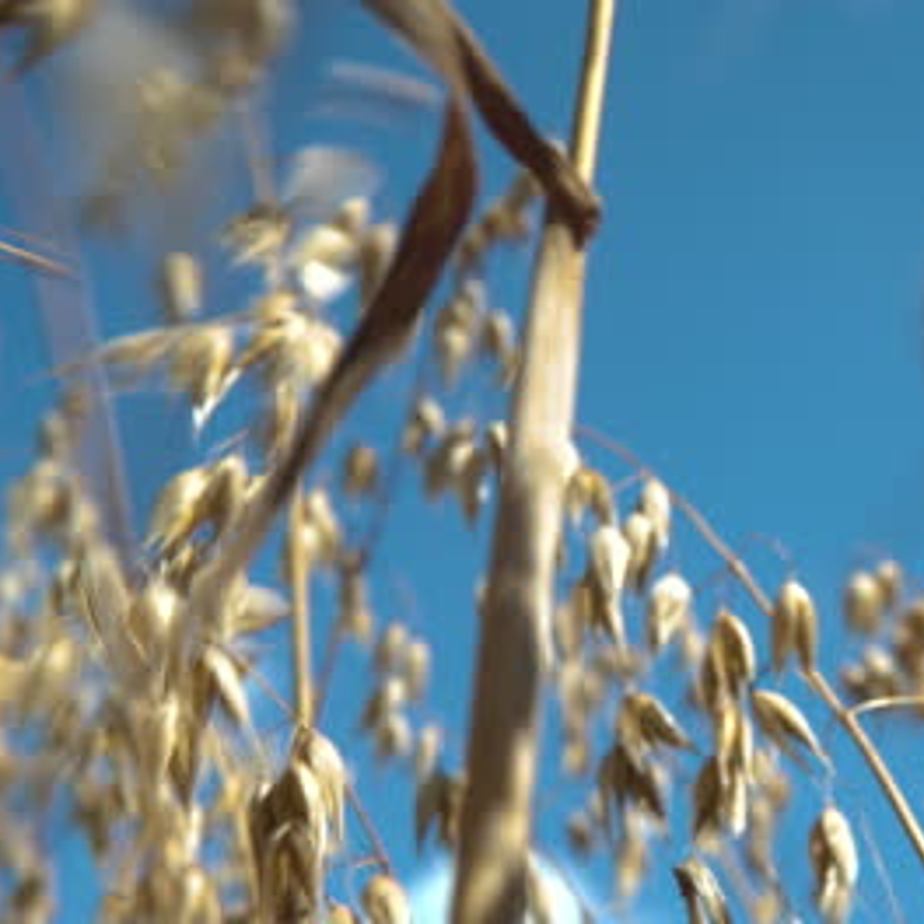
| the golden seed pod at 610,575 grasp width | 0.7 cm |
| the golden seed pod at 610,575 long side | 2.3 cm |
